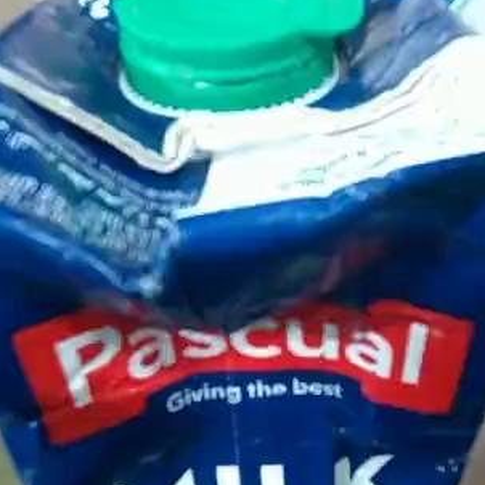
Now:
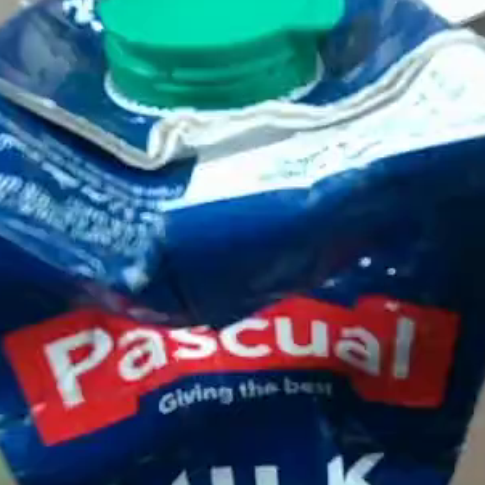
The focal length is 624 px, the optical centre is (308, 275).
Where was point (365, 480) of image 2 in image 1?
moved
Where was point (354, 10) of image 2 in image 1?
moved
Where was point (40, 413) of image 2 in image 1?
moved
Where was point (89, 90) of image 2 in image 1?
moved
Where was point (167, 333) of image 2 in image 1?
moved
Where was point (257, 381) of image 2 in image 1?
moved
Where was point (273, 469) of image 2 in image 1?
moved
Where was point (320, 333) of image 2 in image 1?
moved
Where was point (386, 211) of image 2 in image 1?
moved
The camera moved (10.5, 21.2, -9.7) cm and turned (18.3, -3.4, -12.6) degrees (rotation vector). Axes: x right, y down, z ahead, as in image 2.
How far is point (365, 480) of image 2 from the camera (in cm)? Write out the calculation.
In image 1: it moved, so can't triangulate
Estimated depth ≈ 8.9 cm
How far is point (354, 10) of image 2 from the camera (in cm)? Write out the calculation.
In image 1: it moved, so can't triangulate
Estimated depth ≈ 8.6 cm
